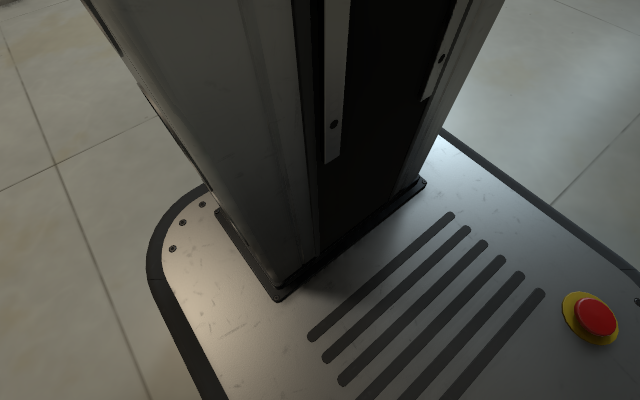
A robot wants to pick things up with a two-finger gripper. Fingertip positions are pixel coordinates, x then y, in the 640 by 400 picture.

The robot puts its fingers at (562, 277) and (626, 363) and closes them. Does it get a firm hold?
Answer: Yes

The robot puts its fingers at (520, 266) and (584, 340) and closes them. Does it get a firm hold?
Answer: No

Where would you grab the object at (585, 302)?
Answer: [[574, 285], [613, 351]]

